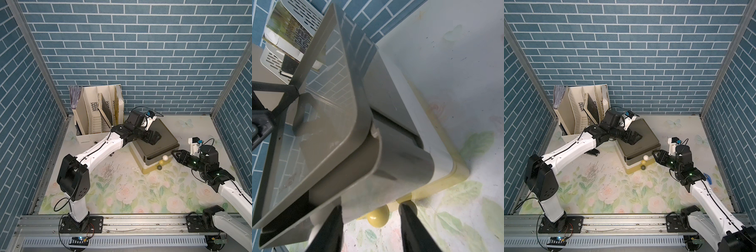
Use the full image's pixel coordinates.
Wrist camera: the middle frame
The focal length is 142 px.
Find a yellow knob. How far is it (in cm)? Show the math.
Location: (379, 215)
Edges: (369, 223), (389, 212)
Apparent size = √((389 − 369)² + (223 − 212)²) = 23 px
True size ≈ 2.8 cm
Distance from the camera = focal length × true size / apparent size = 142 × 2.8 / 23 = 17.3 cm
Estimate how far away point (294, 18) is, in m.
0.39
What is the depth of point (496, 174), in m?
0.19
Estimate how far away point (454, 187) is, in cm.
22.0
